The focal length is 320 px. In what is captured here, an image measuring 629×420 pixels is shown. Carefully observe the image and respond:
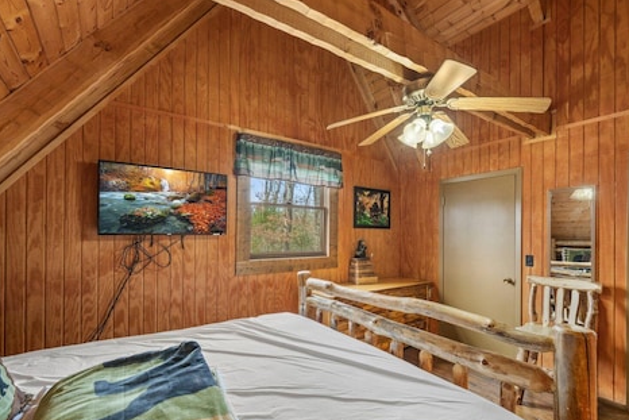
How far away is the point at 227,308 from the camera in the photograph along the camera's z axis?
299 cm

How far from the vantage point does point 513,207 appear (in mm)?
3189

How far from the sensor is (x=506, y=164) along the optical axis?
3281 mm

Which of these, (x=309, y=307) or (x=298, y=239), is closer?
(x=309, y=307)

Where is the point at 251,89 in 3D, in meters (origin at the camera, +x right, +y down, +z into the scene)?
(-0.62, -1.18, 3.27)

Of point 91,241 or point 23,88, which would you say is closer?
point 23,88

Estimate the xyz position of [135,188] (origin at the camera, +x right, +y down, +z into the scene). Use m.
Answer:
(-1.40, -0.16, 2.53)

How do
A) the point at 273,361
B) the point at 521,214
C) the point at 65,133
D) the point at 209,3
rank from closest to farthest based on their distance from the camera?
the point at 273,361, the point at 65,133, the point at 209,3, the point at 521,214

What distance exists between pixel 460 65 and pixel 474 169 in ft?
7.48

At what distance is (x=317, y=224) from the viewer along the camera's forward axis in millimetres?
3730

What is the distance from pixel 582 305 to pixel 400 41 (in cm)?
267

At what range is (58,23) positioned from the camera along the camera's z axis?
1.51 meters

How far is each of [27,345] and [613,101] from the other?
4827 mm

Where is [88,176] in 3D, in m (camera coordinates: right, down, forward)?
(-1.70, -0.24, 2.46)

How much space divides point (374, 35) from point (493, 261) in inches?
109

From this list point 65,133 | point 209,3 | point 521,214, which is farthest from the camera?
point 521,214

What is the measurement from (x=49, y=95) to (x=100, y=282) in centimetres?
144

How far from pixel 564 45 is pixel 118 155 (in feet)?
13.0

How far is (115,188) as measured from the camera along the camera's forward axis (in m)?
2.46

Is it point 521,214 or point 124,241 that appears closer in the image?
point 124,241

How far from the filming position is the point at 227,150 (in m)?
3.08

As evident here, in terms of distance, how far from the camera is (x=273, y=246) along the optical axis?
343 centimetres

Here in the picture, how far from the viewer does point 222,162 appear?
3.04 m
